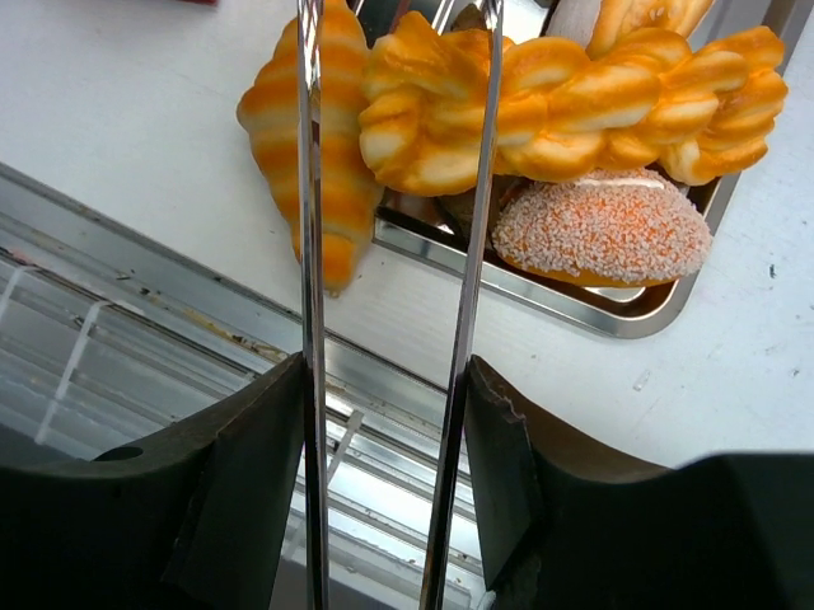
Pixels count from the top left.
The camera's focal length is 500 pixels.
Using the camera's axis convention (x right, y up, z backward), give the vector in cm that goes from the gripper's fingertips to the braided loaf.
(7.2, 10.5, -6.5)
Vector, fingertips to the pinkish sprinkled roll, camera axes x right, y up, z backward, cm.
(10.0, 5.7, -9.0)
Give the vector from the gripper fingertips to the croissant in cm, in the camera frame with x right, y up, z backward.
(-3.3, 9.2, -8.6)
